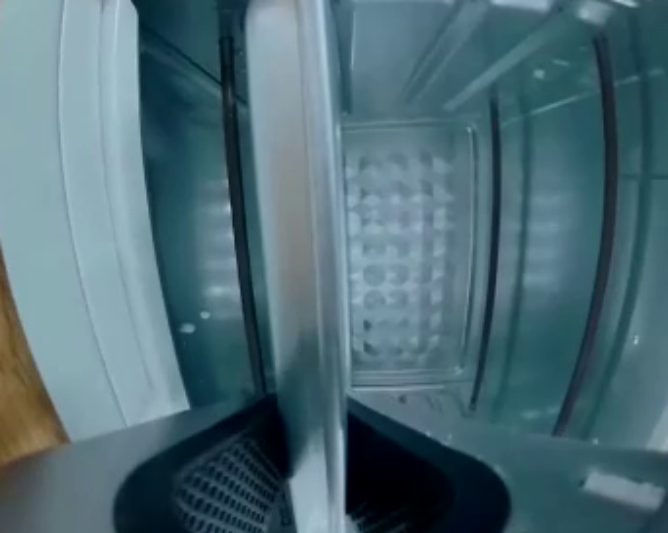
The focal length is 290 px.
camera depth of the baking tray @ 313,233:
2.9 inches
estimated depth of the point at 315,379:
3.3 inches
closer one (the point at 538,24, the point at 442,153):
the point at 538,24
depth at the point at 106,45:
2.0 inches
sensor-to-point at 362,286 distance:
12.8 inches
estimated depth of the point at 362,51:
5.2 inches
